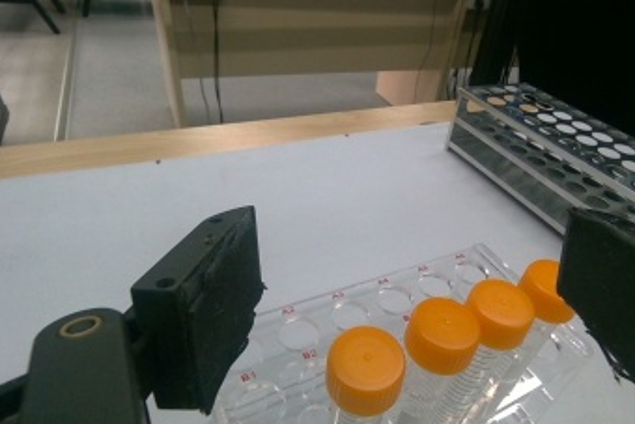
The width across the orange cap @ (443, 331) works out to 0.019 meters.
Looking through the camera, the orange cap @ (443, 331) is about 0.115 meters away.
